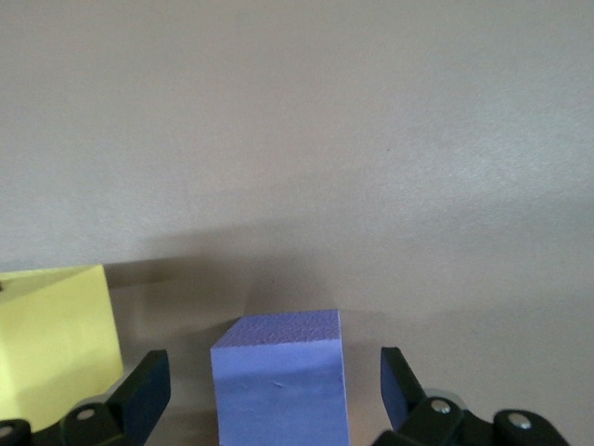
Of the yellow block at <60, 357> and the purple block at <277, 362>, the one the claw is nearest to is the purple block.
